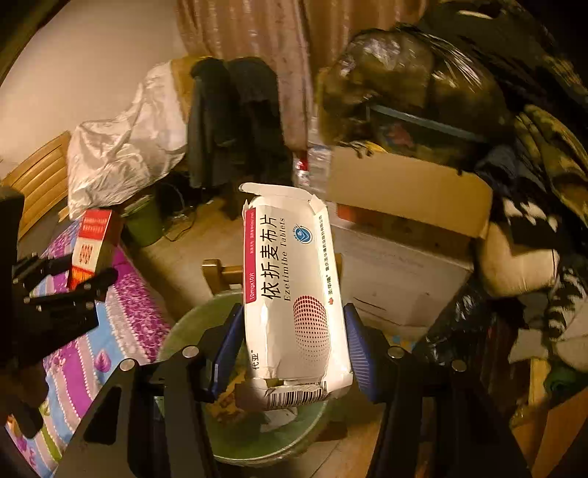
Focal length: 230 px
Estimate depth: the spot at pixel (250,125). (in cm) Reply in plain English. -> About 101.0 cm from the camera.
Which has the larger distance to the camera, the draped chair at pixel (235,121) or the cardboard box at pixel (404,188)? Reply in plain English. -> The draped chair is further away.
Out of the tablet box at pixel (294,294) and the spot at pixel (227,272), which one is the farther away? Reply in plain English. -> It's the spot at pixel (227,272).
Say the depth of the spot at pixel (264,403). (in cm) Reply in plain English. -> 8.2 cm.
